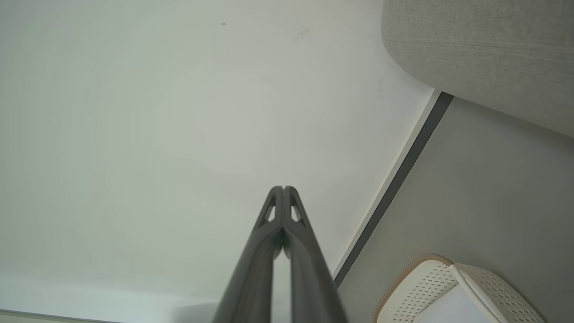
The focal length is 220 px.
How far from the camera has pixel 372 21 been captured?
0.464 m

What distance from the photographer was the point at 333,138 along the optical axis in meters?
0.606

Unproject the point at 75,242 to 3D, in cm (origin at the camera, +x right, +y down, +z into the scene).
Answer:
(-73.9, 22.8, 73.4)

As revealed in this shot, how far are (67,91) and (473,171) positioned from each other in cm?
96.5

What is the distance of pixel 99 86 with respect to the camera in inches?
19.20

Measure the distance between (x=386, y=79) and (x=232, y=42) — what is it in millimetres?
373

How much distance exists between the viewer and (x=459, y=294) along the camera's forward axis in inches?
16.66

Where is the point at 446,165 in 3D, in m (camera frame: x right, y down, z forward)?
(0.423, -0.034, 0.561)

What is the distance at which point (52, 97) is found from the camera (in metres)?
0.487

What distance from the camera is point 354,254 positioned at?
34.37 inches

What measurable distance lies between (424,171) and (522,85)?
1.660 feet

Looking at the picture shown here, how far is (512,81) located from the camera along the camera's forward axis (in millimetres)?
177

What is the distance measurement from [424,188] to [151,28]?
2.567 feet

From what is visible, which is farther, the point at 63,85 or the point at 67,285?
the point at 67,285

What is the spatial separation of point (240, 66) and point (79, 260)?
0.918 m

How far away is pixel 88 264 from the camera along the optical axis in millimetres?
793

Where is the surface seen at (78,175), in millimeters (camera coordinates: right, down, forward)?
(-592, -8, 602)

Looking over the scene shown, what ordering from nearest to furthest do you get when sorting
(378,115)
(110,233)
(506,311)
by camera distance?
(506,311) → (378,115) → (110,233)

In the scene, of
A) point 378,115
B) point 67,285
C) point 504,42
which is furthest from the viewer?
point 67,285

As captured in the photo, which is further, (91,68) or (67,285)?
(67,285)

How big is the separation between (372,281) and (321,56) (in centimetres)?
74.3

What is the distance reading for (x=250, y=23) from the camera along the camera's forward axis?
17.73 inches

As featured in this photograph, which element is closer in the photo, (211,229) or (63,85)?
(63,85)
